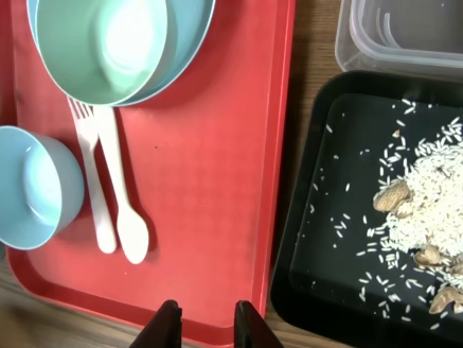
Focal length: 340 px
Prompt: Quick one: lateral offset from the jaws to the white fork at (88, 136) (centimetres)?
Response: left: 11.6

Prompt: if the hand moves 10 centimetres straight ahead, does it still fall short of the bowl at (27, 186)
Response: yes

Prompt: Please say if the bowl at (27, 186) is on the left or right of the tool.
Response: left

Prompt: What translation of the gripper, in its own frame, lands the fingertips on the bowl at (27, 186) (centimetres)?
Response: left: 20.0, down: 8.2, forward: 27.2

